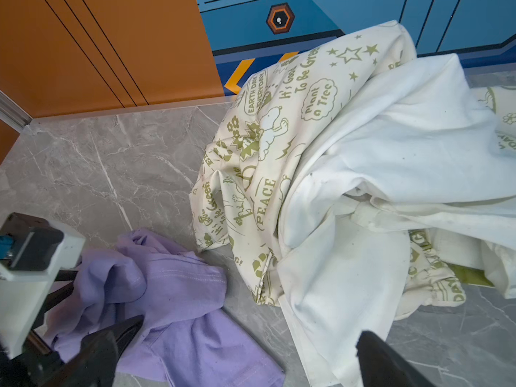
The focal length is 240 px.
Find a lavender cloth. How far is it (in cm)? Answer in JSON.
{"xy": [190, 348], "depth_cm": 29.9}
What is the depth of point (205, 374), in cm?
30.0
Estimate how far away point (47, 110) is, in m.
0.681
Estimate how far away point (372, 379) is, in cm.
8.5
